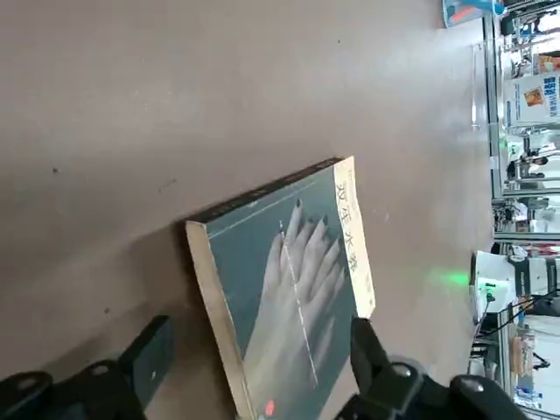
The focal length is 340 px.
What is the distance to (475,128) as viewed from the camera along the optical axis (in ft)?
3.876

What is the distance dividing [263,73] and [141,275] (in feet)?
0.535

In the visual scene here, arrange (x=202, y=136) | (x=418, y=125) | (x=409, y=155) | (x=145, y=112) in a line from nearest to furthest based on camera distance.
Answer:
(x=145, y=112)
(x=202, y=136)
(x=409, y=155)
(x=418, y=125)

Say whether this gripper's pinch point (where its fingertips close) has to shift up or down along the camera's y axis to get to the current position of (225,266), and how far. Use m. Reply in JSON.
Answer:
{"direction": "up", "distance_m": 0.025}

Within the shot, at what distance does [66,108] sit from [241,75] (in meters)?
0.117

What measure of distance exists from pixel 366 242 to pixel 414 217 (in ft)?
0.664

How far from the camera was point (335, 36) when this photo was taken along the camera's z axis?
1.102ft

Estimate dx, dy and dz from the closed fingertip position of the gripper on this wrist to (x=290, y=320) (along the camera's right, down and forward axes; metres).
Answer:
(0.014, 0.017, 0.061)

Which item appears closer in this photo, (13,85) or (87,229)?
(13,85)

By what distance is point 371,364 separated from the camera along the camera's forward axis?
0.106 m

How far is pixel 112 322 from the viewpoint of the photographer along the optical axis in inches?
6.03

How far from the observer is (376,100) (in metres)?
0.425

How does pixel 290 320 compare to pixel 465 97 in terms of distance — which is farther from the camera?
pixel 465 97

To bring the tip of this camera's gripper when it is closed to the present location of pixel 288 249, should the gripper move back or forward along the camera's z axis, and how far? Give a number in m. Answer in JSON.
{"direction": "forward", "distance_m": 0.065}

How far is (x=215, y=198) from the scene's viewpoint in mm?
206

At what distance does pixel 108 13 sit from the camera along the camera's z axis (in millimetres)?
154

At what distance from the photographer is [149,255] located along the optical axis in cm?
16.9

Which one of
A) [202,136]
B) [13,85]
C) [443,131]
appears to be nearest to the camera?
[13,85]

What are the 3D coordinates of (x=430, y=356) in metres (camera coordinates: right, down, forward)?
(0.277, 0.263, 0.626)

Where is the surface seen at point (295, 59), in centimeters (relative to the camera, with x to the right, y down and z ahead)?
(1.1, -12.7, 27.7)

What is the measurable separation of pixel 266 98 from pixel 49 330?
191mm

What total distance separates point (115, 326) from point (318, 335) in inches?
5.69

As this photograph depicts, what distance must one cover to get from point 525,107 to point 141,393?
54.00 inches

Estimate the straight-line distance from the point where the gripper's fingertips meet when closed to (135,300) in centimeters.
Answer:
6.3

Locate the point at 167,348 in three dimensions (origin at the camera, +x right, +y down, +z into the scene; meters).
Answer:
(-0.046, 0.054, 0.136)

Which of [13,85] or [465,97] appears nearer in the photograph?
[13,85]

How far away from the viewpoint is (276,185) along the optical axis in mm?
232
